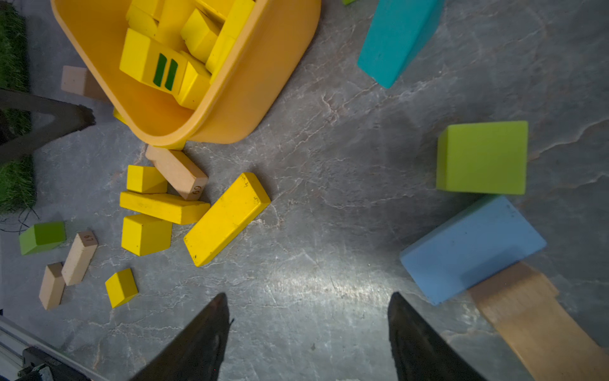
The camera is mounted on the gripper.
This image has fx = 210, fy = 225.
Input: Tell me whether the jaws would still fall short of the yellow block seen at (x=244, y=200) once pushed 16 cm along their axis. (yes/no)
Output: no
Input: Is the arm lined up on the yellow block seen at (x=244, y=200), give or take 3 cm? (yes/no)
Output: no
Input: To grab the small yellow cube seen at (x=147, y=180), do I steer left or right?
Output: left
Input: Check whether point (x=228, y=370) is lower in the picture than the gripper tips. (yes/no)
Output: yes
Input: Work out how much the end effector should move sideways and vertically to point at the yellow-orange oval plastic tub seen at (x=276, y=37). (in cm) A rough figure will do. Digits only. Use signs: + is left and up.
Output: (2, 10)
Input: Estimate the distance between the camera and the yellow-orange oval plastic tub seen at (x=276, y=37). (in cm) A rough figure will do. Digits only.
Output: 12
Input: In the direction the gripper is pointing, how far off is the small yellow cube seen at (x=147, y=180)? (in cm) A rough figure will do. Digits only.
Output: 13
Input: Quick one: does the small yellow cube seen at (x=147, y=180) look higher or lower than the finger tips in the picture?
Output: higher
